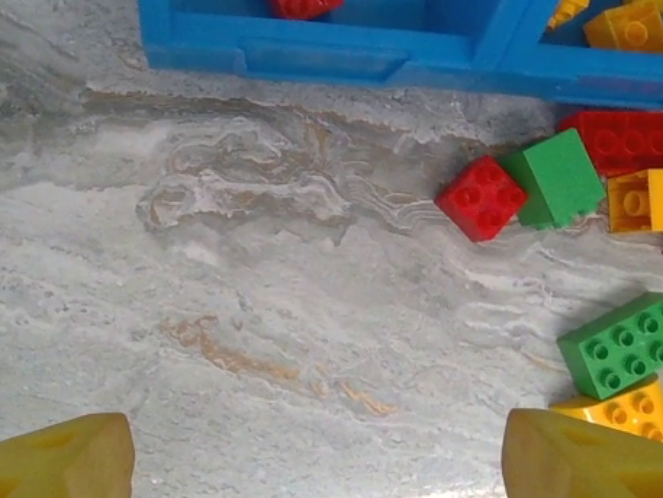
Operator: Scanning this image left to right, as in English, would you reach the red lego seen at column 482, row 198 before or after the centre?
Robot: after
Operator: Would pushing the green brick seen at column 643, row 336 to the right, as seen from the camera, move it toward the red lego seen at column 482, row 198?
Robot: no
Operator: Would the blue bin seen at column 450, row 10 appear on the left or right if this photo were shown mirrored?
Robot: left
Operator: Is the statement 'the green brick seen at column 643, row 336 is to the left of the gripper, as the camera sees it' false or true?
Robot: false
Operator: If the photo were flipped upside down, which of the red lego seen at column 482, row 198 or the green brick seen at column 643, row 336 would end up nearer the top edge?
Robot: the green brick
